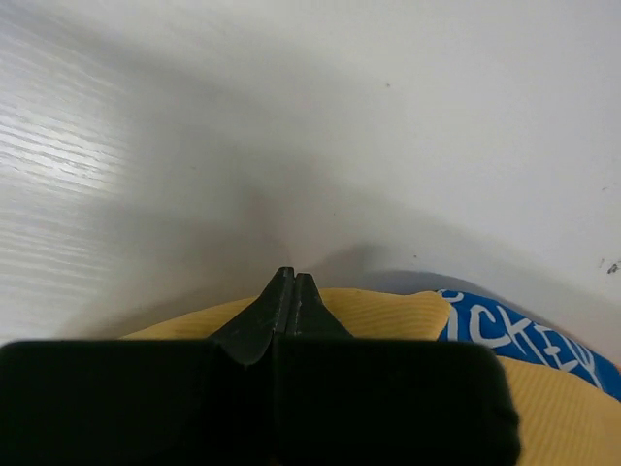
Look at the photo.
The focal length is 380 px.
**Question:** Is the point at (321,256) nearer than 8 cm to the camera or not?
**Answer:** No

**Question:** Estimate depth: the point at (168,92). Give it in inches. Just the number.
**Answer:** 5.2

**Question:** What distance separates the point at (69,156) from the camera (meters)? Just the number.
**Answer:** 0.126

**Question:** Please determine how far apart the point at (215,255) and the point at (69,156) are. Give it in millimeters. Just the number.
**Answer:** 61

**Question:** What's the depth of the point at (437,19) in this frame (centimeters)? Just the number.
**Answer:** 16.2

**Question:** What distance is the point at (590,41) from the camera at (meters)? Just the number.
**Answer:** 0.199

